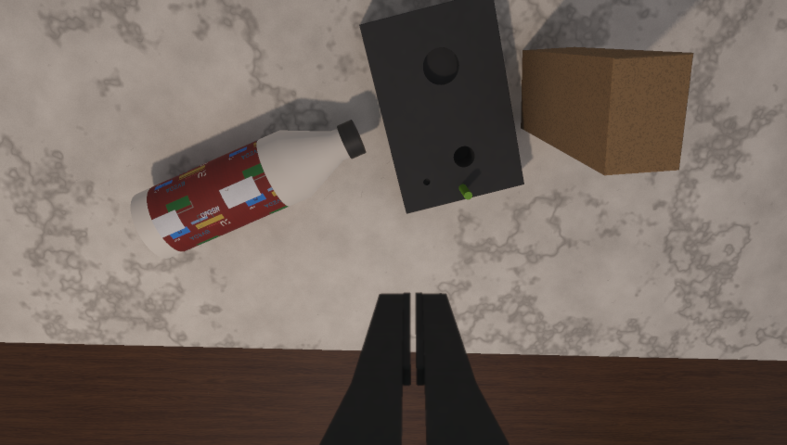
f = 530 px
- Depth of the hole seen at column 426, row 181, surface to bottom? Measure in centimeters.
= 0.5
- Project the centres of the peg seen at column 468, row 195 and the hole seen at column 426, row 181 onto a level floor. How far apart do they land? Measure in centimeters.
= 3.2
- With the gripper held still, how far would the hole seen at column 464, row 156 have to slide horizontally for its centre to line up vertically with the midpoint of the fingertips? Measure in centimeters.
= 8.4
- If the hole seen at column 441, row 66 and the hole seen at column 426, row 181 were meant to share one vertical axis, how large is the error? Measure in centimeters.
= 9.6
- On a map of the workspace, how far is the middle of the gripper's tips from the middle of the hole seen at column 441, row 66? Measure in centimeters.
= 6.5
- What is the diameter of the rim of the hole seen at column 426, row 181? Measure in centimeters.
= 0.6
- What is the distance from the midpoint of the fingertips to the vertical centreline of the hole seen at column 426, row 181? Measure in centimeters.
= 7.3
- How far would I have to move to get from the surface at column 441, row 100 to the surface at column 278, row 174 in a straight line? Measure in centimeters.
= 14.4
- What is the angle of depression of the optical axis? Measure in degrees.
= 70
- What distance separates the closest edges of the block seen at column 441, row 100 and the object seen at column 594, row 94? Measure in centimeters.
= 1.2
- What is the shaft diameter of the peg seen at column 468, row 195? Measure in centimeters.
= 0.7
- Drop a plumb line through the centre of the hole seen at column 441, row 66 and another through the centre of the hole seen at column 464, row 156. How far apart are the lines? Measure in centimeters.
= 7.7
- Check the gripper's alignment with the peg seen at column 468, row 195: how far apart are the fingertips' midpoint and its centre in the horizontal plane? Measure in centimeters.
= 9.9
